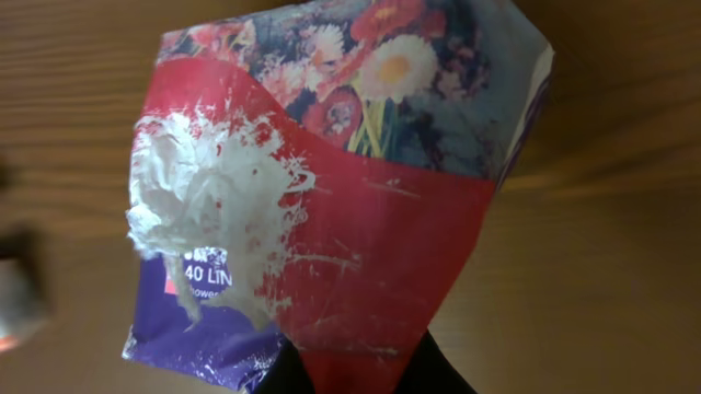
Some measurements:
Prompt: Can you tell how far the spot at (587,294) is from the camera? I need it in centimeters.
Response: 22.2 centimeters.

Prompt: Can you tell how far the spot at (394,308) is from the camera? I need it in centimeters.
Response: 6.5 centimeters.

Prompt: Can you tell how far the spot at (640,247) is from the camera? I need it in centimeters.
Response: 22.1 centimeters.

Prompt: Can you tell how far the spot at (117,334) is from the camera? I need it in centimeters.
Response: 22.5 centimeters.

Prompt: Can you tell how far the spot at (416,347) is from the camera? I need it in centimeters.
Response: 6.5 centimeters.

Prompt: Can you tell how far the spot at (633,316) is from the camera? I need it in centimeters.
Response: 22.1 centimeters.

